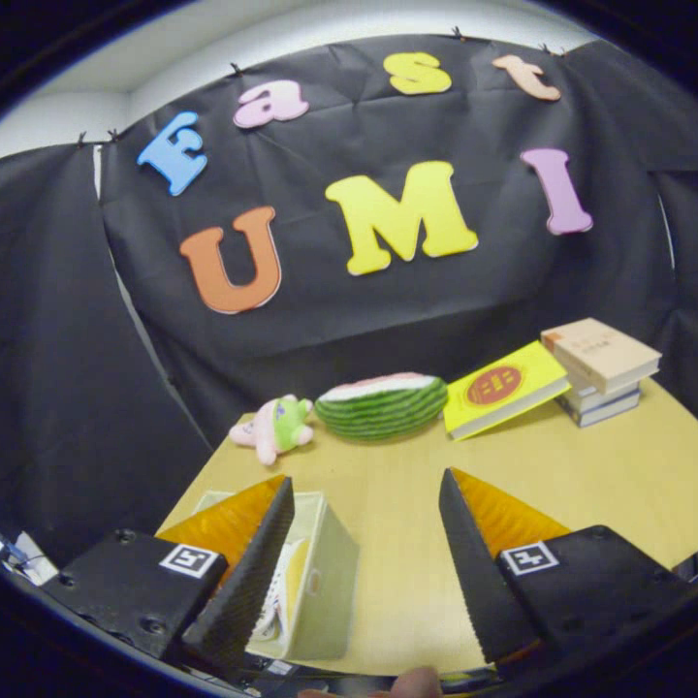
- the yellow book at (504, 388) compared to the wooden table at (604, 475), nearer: the wooden table
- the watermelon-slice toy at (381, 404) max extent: 27.8 cm
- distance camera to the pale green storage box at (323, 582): 25.6 cm
